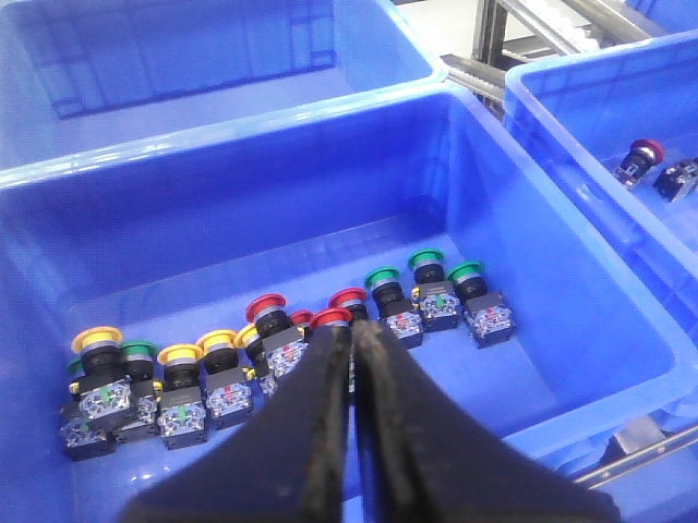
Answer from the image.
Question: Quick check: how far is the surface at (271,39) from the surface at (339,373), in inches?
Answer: 28.4

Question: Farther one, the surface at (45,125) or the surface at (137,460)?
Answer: surface at (45,125)

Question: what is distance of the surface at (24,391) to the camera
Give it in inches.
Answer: 15.3

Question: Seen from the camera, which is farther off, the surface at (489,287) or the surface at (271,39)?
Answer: surface at (271,39)

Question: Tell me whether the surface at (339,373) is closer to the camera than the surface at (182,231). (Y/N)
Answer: Y

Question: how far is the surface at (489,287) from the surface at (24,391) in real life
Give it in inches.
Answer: 15.8

